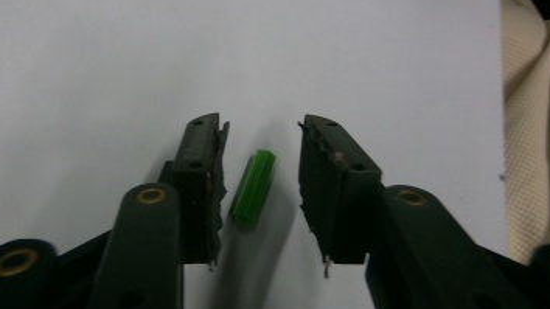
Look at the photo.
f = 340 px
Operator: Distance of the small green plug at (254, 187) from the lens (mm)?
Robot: 109
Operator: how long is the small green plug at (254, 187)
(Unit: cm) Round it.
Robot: 3
